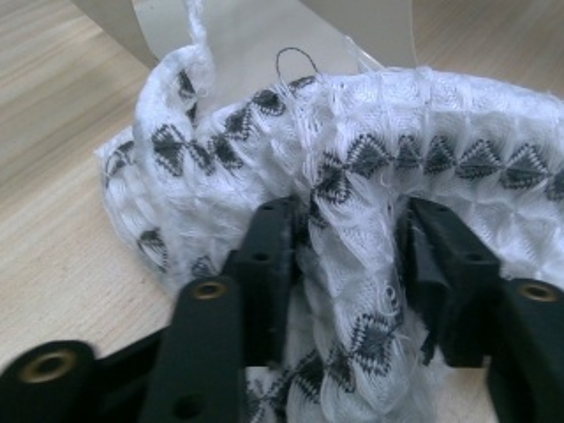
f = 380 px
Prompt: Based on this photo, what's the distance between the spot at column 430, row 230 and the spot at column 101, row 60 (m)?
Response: 0.171 m

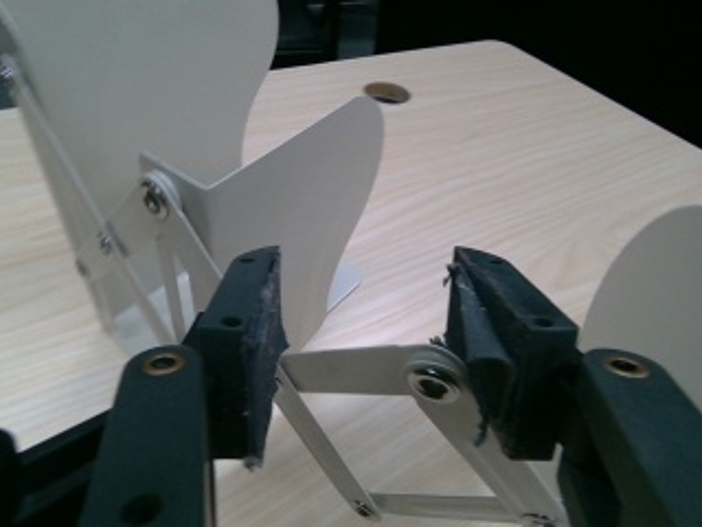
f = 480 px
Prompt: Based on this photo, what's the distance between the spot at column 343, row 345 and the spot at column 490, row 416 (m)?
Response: 0.192 m

